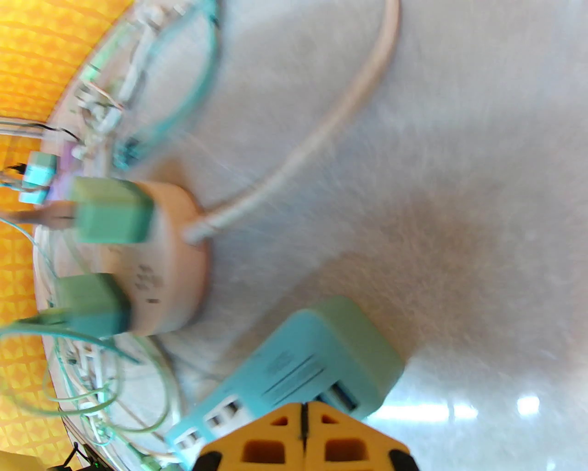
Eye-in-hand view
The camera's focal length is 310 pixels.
What's the distance to the spot at pixel (240, 255) from the camera position? Report lengths in inches. Answer: The depth is 6 inches.
What distance is there between the spot at pixel (176, 368) and the spot at pixel (375, 24)? Report lengths in inches. Answer: Just about 10 inches.
Is the spot at pixel (186, 247) less than 4 inches out from the lens? Write 1 for yes and 0 for no. Answer: 0
